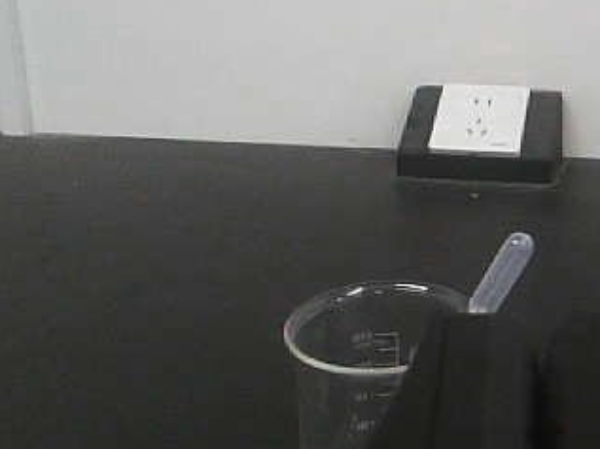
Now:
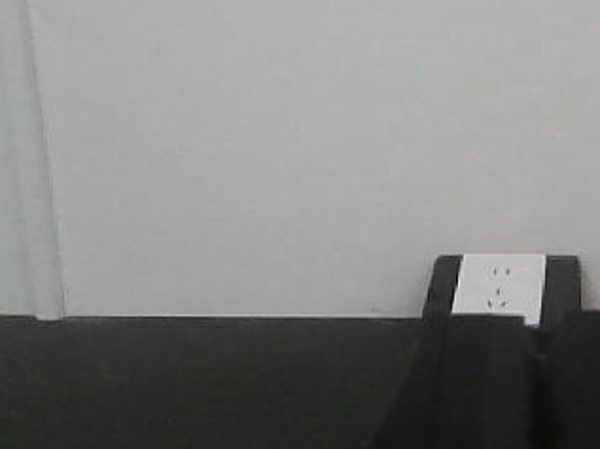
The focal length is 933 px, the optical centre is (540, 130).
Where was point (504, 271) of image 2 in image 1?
[485, 102]
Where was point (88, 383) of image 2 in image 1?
[54, 189]
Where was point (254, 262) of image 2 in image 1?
[228, 86]
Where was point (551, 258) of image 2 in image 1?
[534, 92]
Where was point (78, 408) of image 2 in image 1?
[43, 209]
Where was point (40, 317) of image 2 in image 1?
[7, 133]
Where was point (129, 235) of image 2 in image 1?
[98, 53]
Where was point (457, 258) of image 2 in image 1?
[437, 89]
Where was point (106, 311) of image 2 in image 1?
[75, 132]
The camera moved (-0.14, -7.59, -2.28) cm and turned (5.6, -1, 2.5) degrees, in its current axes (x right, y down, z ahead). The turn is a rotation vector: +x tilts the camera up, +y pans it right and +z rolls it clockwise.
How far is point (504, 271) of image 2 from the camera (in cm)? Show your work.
Same point in image 1: (485, 102)
Lens distortion: small
Corrected for the turn = (485, 102) rotated by (-5.6, 1, -2.5) degrees = (502, 195)
Disparity in y = 195 - 271 = -76 px
Pixels from centre = 195 - 130 = 65 px
Depth = (focal length * move down - pixels from centre * move ahead) / disparity = (933 * (-7.59) - 65 * (-2.28)) / (-76) = (-7081.47 - (-148.2)) / (-76) = -6933.27 / (-76) = 91.2 cm
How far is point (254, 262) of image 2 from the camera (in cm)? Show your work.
Same point in image 1: (228, 86)
Lens distortion: small
Corrected for the turn = (228, 86) rotated by (-5.6, 1, -2.5) degrees = (246, 190)
Disparity in y = 190 - 262 = -72 px
Pixels from centre = 190 - 130 = 60 px
Depth = (focal length * move down - pixels from centre * move ahead) / disparity = (933 * (-7.59) - 60 * (-2.28)) / (-72) = (-7081.47 - (-136.8)) / (-72) = -6944.67 / (-72) = 96.5 cm
